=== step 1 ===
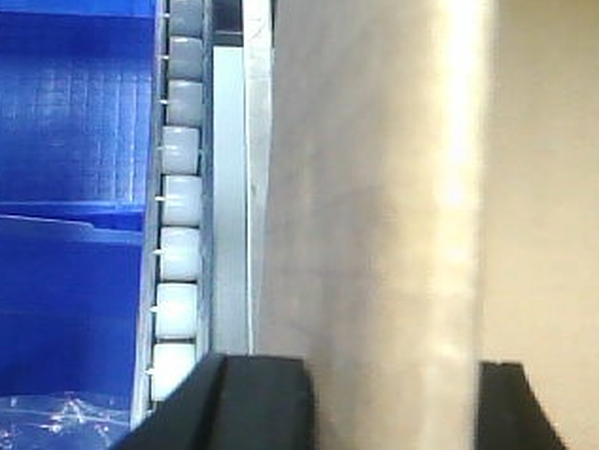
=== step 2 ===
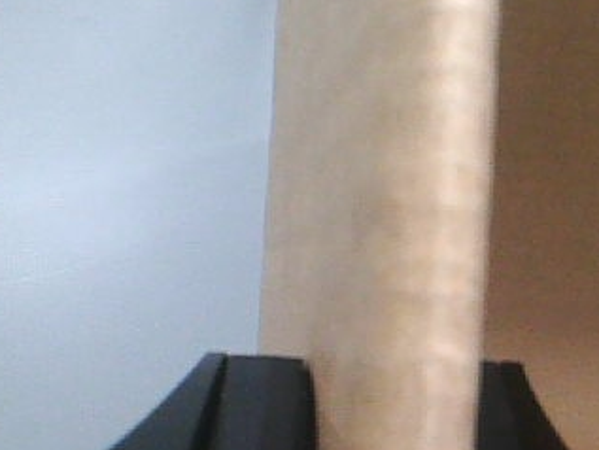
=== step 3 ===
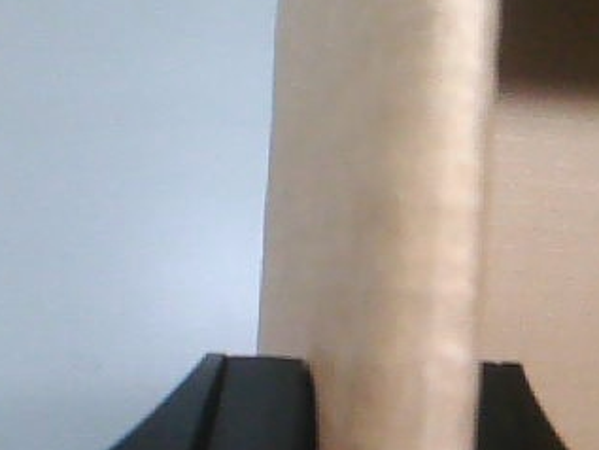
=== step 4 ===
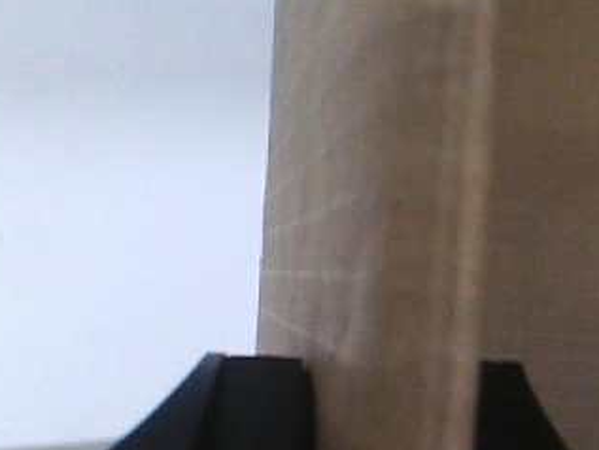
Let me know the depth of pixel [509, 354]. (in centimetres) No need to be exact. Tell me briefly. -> Depth: 32 centimetres.
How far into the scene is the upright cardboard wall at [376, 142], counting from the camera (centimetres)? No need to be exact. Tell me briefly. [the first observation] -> Roughly 9 centimetres.
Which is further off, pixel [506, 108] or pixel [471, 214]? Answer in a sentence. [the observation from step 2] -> Pixel [506, 108] is more distant.
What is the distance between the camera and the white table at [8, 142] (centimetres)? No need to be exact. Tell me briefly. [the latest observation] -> About 58 centimetres.
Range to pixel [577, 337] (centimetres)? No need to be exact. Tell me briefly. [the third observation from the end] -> Looks like 33 centimetres.
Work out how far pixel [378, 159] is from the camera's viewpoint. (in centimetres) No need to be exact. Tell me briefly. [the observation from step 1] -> Maybe 9 centimetres.
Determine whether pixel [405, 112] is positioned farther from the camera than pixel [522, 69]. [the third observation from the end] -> No.
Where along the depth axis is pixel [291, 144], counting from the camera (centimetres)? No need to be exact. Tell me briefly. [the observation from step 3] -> 16 centimetres.
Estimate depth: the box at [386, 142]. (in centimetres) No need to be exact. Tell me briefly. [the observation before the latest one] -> 9 centimetres from the camera.
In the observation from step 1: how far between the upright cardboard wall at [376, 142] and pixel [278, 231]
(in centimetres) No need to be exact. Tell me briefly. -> Best guess: 7 centimetres.
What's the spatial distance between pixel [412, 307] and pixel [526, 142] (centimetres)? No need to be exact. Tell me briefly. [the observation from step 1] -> Around 26 centimetres, point to point.
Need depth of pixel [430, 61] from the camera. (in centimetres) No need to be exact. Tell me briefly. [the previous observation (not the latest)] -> Estimated at 8 centimetres.
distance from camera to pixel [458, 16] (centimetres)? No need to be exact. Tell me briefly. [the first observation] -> Looks like 8 centimetres.
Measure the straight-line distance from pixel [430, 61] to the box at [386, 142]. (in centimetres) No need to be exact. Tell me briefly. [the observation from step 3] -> About 1 centimetre, straight-line.
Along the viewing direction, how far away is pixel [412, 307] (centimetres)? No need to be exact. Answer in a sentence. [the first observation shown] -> I'd estimate 8 centimetres.
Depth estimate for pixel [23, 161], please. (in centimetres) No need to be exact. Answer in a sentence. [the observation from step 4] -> That's 58 centimetres.
